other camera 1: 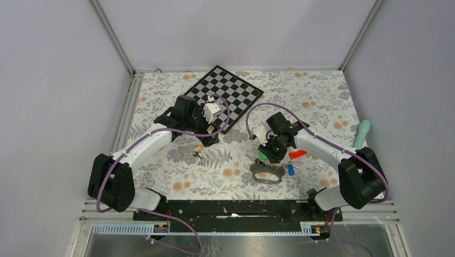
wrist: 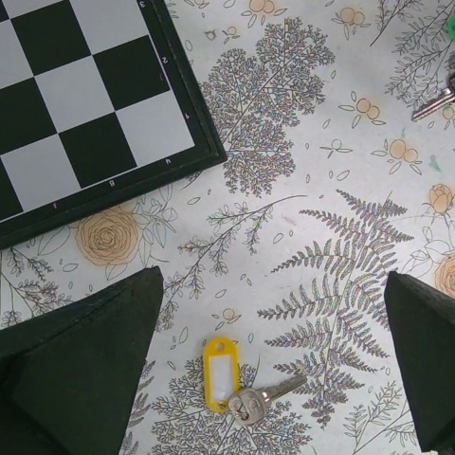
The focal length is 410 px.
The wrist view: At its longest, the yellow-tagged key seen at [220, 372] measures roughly 2 inches.
